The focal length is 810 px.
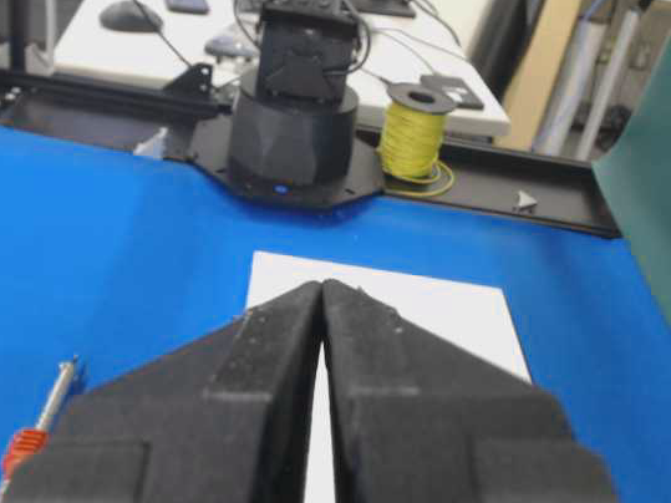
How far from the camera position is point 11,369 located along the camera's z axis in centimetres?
52.6

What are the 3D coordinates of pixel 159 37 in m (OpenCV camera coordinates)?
(-0.247, -0.301, 1.144)

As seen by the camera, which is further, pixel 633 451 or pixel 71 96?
pixel 71 96

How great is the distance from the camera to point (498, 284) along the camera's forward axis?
2.324 ft

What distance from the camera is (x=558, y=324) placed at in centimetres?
67.0

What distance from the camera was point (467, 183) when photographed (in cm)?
88.3

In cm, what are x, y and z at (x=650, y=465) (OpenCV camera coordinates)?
(21.1, 14.3, 54.0)

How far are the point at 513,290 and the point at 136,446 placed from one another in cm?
65.3

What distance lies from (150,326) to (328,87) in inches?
10.04

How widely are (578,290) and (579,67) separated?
1.72 meters

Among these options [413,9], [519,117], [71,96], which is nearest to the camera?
[71,96]

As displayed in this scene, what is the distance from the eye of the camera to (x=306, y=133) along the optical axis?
71.5 centimetres

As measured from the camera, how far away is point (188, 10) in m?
1.25

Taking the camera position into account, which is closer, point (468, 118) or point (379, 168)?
point (379, 168)

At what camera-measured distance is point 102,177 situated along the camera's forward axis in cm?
76.9

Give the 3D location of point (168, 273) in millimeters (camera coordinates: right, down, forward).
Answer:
(-133, 17, 643)

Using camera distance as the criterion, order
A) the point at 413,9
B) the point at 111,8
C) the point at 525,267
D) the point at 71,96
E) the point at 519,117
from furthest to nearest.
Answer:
the point at 519,117
the point at 413,9
the point at 111,8
the point at 71,96
the point at 525,267

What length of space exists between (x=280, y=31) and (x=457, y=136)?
19.10 inches

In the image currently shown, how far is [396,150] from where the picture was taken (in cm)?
84.0

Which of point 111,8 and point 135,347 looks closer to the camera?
point 135,347

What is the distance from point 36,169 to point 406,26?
2.763 feet

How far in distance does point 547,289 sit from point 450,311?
0.366 feet

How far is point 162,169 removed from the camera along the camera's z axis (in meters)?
0.80
